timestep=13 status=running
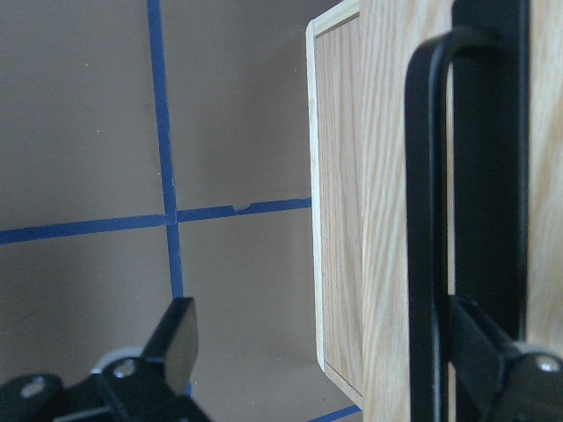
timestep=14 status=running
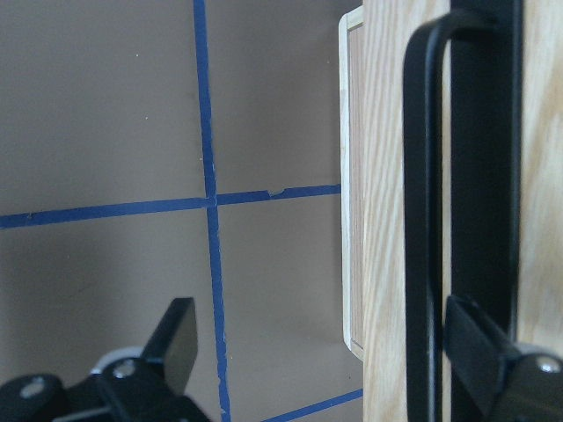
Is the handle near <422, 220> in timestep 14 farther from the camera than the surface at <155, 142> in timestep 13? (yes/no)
No
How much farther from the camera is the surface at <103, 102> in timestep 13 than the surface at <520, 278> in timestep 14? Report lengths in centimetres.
17.5
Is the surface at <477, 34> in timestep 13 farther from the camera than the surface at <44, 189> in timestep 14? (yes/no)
No
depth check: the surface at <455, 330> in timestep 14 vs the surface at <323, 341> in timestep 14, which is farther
surface at <323, 341> in timestep 14
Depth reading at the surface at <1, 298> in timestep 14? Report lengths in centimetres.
31.6
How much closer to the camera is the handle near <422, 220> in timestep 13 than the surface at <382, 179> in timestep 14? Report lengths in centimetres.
7.5
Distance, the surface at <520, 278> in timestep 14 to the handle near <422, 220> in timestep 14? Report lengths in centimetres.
4.2
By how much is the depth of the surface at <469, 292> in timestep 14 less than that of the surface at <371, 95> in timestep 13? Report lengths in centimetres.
5.9
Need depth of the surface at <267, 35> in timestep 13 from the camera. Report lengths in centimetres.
36.2
